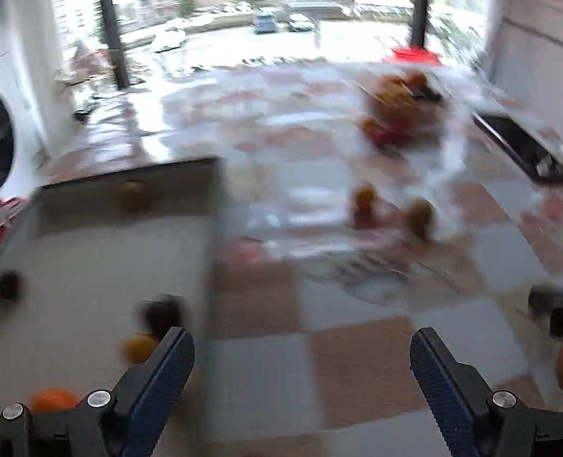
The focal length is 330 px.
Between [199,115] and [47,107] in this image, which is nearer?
[199,115]

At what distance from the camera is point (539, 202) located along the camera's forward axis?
0.26 m

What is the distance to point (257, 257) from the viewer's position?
0.23m

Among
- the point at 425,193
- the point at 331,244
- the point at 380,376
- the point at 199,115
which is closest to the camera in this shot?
the point at 380,376

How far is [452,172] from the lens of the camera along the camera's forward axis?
300mm

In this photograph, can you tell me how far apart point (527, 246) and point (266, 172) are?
0.25 m

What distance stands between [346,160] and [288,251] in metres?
0.14

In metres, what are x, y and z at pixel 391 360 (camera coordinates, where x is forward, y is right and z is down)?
(0.168, 0.061, 0.073)

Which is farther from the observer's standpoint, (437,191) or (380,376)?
(437,191)

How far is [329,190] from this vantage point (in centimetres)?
28.7

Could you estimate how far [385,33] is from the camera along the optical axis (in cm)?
238.9

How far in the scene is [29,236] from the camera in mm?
261

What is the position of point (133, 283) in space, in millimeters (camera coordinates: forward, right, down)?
(220, -107, 38)

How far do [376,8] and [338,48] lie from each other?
0.57 m

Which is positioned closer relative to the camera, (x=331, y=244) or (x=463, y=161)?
(x=331, y=244)

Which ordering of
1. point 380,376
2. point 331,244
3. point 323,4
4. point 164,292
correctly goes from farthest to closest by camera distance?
point 323,4 > point 331,244 > point 164,292 > point 380,376

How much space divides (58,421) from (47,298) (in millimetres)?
201

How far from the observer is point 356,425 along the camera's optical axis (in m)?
0.14

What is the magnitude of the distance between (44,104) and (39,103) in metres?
0.04

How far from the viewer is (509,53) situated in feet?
4.48

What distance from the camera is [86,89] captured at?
1.48 m

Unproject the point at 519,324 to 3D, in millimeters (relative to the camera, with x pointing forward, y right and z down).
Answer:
(170, 155, 62)

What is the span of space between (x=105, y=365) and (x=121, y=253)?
0.323 ft
